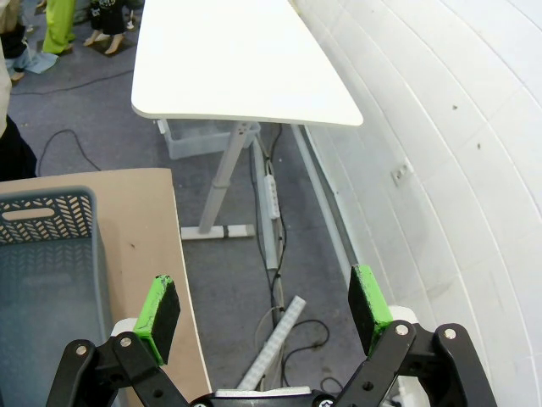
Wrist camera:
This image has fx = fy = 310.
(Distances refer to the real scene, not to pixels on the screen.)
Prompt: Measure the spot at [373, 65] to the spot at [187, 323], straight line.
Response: 1.424 meters

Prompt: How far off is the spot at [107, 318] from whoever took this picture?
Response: 0.304 meters

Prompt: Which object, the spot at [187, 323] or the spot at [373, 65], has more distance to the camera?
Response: the spot at [373, 65]

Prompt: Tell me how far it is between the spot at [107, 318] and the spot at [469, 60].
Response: 1.268 meters

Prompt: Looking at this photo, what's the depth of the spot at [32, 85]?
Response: 1.514 meters

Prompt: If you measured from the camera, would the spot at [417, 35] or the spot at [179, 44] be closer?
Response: the spot at [179, 44]

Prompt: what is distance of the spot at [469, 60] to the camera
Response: 0.865 meters

